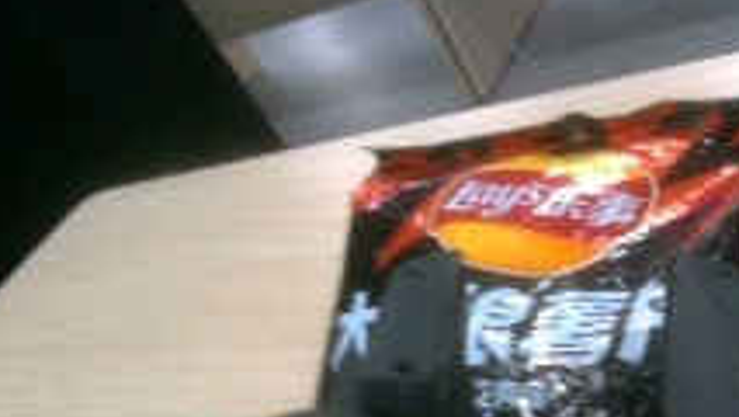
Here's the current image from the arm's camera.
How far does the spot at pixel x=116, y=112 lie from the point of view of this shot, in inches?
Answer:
59.9
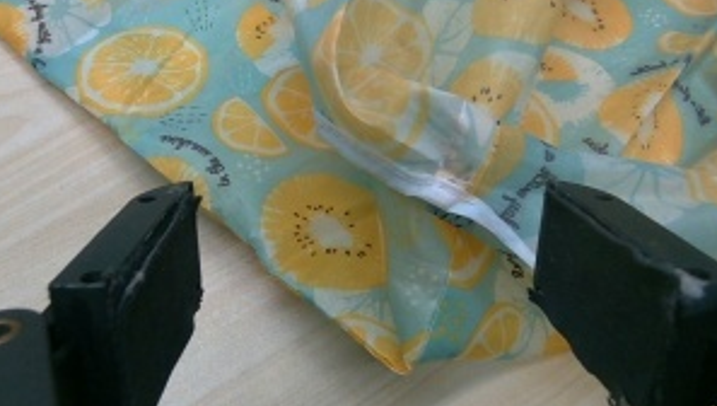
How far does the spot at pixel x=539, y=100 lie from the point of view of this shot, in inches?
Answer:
8.6
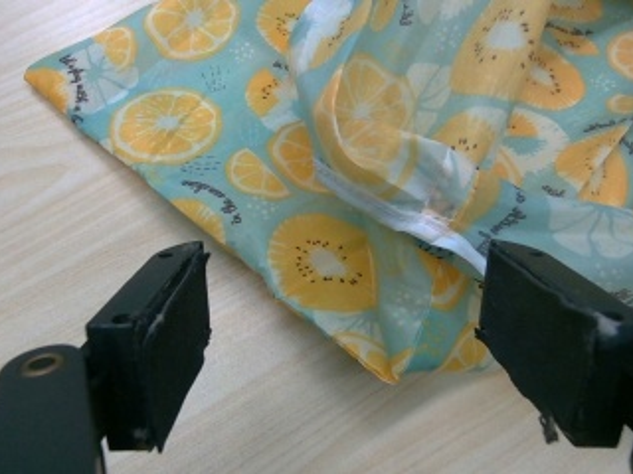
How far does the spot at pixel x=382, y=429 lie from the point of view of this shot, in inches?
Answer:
6.2
